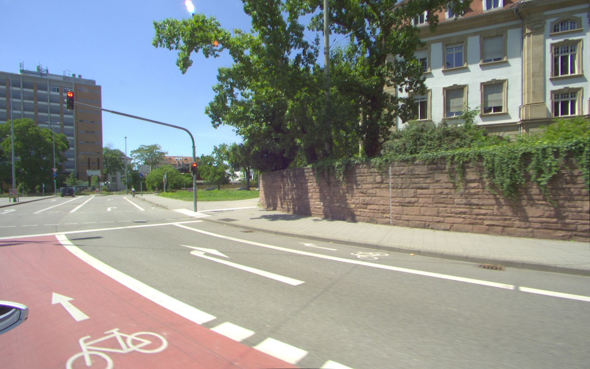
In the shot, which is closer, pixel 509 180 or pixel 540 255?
pixel 540 255

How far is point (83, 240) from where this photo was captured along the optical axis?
9.21 meters

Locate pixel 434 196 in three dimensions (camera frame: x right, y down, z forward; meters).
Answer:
(4.59, 0.20, 9.94)

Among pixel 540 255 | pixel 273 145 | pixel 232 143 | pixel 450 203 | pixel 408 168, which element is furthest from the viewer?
pixel 232 143

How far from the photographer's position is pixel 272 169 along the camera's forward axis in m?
19.8

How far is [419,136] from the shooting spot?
429 inches

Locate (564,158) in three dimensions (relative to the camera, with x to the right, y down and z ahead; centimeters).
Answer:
(692, -79, 774)

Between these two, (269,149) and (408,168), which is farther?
(269,149)

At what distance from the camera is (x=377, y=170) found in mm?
11412

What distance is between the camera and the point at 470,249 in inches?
286

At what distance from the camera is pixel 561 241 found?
25.7 feet

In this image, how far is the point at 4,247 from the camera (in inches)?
316

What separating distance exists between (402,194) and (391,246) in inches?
132

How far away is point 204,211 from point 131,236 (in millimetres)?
9944

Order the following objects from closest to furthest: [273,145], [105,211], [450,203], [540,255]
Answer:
[540,255], [450,203], [273,145], [105,211]

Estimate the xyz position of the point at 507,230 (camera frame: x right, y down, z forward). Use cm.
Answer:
(603, 110, 860)

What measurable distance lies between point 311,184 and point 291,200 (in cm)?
225

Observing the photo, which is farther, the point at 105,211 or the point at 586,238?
the point at 105,211

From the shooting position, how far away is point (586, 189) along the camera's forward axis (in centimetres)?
757

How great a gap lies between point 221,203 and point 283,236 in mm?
17603

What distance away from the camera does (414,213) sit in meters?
10.4

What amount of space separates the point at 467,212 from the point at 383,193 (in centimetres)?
290

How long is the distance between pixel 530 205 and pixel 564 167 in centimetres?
120
